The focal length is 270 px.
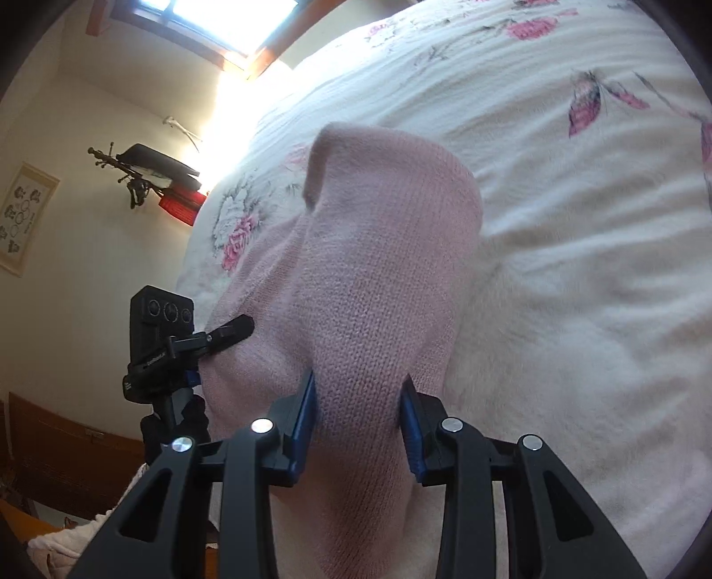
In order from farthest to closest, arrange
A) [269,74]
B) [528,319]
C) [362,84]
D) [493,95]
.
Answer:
1. [269,74]
2. [362,84]
3. [493,95]
4. [528,319]

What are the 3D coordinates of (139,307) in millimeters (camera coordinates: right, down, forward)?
(-234, 5, 228)

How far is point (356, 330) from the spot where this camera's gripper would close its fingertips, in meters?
0.024

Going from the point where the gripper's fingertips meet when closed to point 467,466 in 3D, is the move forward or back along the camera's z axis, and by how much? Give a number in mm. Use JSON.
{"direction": "back", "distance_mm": 70}

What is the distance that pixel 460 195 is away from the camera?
0.145 m

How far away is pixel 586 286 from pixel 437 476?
5.36 inches

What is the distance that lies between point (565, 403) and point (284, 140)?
0.625m

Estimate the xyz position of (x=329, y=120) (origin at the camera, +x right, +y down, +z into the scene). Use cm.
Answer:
(-4.9, -32.6, 41.1)

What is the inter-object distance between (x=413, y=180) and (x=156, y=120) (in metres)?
2.860

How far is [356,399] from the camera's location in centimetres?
11.7

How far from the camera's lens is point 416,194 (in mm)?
146

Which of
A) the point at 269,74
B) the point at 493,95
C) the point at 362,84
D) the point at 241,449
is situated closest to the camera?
the point at 241,449

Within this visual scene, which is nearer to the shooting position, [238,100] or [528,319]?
[528,319]

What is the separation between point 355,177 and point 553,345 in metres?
0.157

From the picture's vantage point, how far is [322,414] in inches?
4.70

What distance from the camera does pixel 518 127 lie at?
0.536ft

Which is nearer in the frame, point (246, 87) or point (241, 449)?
point (241, 449)

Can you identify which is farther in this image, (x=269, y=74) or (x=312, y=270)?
(x=269, y=74)

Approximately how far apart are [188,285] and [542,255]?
71.1 cm

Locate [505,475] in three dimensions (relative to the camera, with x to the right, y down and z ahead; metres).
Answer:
(0.045, 0.052, 0.062)

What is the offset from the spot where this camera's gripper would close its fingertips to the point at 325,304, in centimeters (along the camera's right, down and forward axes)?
(-1.7, -3.6, 1.4)

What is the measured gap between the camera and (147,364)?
0.665 ft

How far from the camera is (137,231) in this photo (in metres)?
1.641

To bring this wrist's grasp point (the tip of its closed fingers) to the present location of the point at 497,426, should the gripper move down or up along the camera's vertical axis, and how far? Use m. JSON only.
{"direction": "down", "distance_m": 0.035}

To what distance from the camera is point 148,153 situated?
1.316 m

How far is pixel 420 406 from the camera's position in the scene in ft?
0.319

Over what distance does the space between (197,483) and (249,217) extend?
49.4 cm
